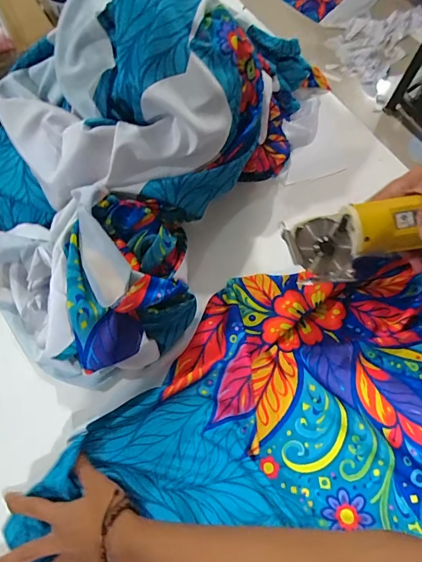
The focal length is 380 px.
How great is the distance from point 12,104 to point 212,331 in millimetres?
379

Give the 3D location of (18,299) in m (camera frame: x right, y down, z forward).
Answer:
(-0.250, 0.024, 0.488)

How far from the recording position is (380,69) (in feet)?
5.117

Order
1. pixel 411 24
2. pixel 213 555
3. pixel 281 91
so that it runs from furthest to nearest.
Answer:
1. pixel 411 24
2. pixel 281 91
3. pixel 213 555

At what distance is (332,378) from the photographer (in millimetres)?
471

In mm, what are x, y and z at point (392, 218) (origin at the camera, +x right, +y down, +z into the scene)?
(209, -72, 433)

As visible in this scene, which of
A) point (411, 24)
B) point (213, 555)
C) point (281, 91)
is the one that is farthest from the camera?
point (411, 24)

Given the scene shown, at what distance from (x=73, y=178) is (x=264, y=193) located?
10.40 inches

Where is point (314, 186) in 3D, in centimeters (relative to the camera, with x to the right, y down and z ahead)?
(15.1, -13.7, 55.0)

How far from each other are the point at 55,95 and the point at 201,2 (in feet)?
0.697

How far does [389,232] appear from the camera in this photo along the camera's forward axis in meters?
0.432

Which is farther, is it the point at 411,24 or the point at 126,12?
the point at 411,24

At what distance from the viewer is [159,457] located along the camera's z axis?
45.2cm

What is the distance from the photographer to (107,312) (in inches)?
15.65

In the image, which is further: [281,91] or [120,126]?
[281,91]

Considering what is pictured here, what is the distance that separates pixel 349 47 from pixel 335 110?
1.319 m

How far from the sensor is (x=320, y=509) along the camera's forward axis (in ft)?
1.417

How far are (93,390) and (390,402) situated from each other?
0.371 meters

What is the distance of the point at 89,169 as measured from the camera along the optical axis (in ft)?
1.449

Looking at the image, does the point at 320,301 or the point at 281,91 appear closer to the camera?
the point at 320,301

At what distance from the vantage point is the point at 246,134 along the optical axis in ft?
1.544

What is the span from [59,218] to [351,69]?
1589mm

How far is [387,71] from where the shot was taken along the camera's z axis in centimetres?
155.3
